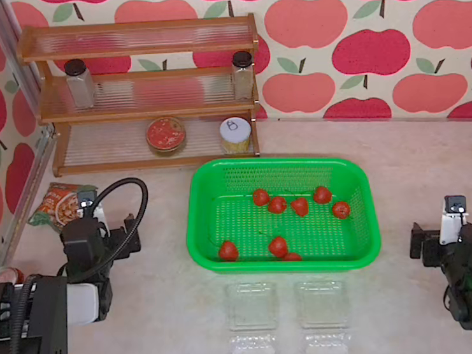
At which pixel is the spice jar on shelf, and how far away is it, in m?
(243, 68), 1.002 m
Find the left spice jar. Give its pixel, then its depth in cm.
(77, 72), 98.4 cm
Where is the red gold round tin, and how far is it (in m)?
(165, 136), 1.138 m
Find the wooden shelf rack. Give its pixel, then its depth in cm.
(116, 95), 116.8 cm
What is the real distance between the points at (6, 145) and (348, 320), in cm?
83.7
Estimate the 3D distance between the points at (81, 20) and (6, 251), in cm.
54.3
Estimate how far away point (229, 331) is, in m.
0.871
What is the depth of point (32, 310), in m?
0.493
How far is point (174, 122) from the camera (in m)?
1.164
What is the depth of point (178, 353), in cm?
85.8
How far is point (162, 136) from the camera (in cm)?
113.8
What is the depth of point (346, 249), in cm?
99.4
